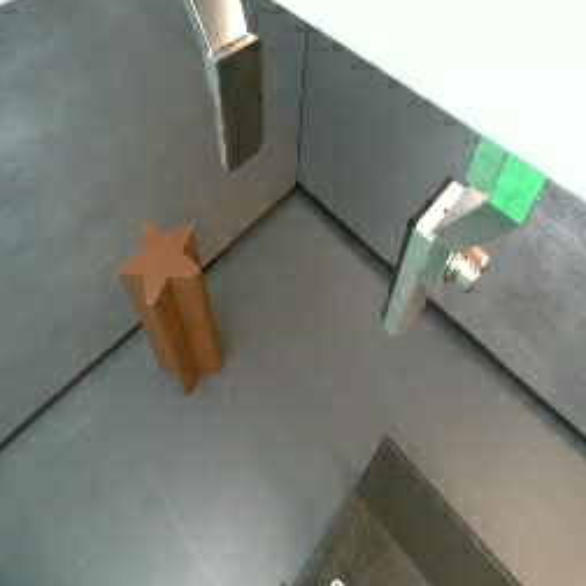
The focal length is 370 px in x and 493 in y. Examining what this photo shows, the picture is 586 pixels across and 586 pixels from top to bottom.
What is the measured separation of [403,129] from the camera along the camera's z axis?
347mm

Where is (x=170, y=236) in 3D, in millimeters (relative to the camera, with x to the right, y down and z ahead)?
(-84, -29, 248)

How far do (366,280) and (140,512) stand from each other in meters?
0.245

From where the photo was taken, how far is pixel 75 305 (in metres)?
0.298

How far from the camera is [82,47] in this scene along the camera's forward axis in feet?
0.839

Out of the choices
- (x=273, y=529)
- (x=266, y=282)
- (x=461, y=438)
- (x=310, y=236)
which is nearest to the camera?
(x=273, y=529)

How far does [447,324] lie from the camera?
336 mm

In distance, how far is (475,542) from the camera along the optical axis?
0.725 feet

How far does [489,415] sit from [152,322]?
0.892 ft

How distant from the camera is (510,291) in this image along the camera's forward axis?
303 mm

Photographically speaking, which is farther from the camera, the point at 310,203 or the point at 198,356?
the point at 310,203

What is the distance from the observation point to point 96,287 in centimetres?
30.6

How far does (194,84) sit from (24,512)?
286 millimetres

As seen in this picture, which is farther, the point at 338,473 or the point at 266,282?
the point at 266,282

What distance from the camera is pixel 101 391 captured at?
304 millimetres

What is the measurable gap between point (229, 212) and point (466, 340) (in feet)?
0.796

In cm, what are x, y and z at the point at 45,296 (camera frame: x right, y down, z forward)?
(-19.6, 0.2, 28.3)

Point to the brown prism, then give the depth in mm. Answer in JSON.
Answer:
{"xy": [173, 305], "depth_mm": 245}
